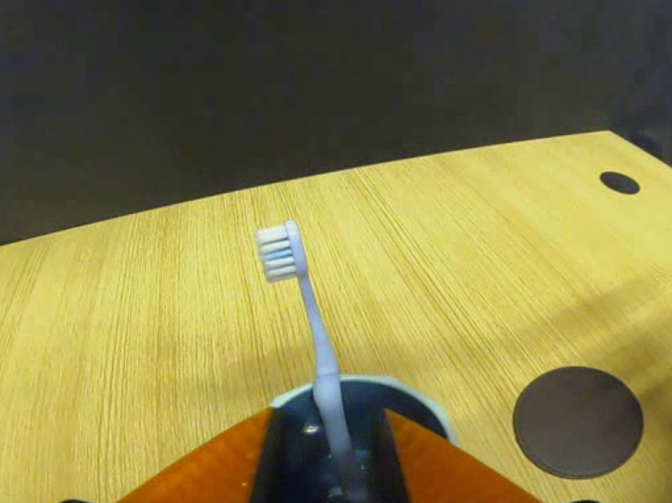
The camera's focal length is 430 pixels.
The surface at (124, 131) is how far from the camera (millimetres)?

378

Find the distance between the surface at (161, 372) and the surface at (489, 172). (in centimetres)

42.0

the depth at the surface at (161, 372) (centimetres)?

28.5

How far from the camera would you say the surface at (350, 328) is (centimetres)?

31.2

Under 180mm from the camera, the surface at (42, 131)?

no

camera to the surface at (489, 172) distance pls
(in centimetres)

46.9

